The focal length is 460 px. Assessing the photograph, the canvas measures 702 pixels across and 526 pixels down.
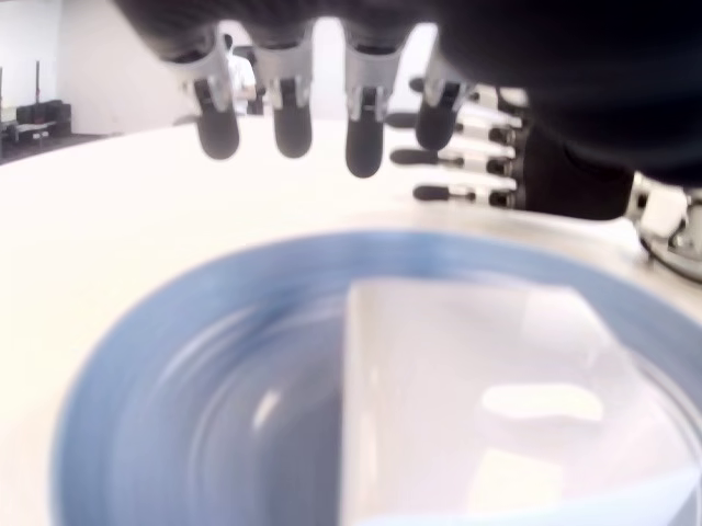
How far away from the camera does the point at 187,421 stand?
0.103 m

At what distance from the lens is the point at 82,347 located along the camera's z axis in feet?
0.408
